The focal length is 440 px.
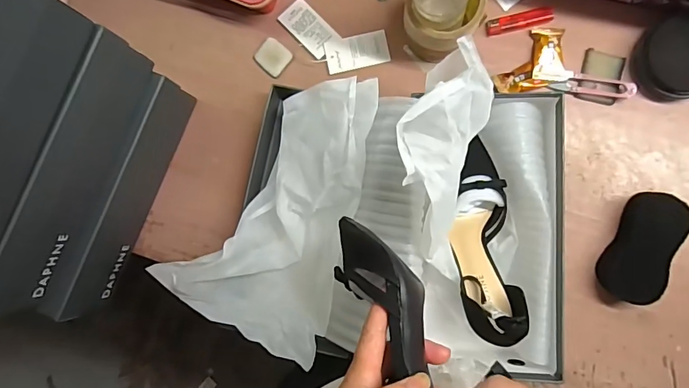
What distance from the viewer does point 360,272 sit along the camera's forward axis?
34.5cm

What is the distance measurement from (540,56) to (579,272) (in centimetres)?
26.5

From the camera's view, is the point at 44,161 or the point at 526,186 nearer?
the point at 44,161

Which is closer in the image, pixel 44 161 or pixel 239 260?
pixel 44 161

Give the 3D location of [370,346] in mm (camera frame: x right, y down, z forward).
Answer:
(18, 104, 299)

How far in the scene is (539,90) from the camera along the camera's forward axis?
53.3 cm

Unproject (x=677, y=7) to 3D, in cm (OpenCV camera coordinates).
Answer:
(37.6, -21.1, 49.6)

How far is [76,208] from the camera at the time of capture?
476mm

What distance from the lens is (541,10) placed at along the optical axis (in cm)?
53.8

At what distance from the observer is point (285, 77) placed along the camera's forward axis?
0.57 metres

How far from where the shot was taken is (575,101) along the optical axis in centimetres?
52.9

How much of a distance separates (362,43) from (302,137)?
0.16m

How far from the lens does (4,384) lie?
4.391 ft

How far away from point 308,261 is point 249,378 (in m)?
0.87

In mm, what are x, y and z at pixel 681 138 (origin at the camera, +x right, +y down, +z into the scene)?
(400, -65, 519)

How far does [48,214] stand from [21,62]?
0.532 ft

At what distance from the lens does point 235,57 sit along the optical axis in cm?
57.9

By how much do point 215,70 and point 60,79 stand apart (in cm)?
21.9

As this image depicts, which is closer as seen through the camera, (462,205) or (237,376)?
(462,205)

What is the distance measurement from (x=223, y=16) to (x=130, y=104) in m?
0.19

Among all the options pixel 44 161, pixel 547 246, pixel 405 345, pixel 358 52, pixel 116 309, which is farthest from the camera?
pixel 116 309

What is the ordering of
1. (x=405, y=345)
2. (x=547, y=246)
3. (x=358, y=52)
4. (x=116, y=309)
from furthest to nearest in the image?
(x=116, y=309) → (x=358, y=52) → (x=547, y=246) → (x=405, y=345)

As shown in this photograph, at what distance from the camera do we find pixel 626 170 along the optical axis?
20.74 inches
